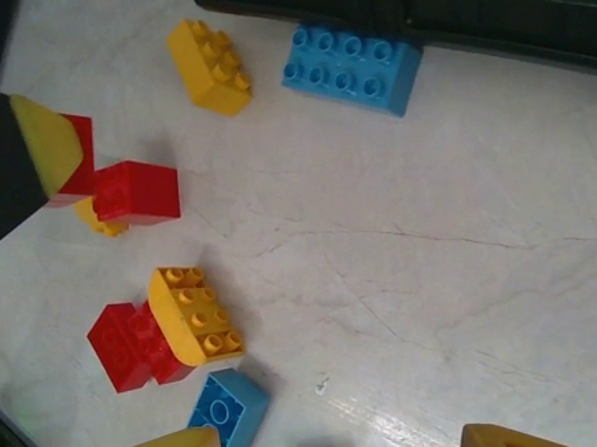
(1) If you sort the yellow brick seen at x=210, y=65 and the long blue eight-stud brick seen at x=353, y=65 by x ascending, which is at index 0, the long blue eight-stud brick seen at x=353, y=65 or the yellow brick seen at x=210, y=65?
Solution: The yellow brick
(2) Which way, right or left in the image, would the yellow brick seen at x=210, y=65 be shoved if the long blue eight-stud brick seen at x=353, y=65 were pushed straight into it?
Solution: Left
